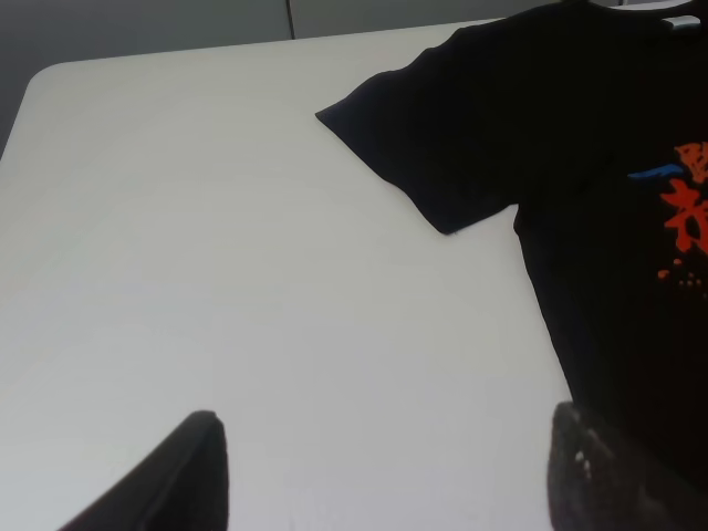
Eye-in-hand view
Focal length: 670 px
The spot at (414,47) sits 622 millimeters from the camera.
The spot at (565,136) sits 525 millimeters from the camera.
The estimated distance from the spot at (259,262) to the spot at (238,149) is 122 millimeters.
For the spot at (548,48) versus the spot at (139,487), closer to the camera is the spot at (139,487).
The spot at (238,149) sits 540 millimeters from the camera.
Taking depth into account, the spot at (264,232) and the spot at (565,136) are 244 millimeters apart.
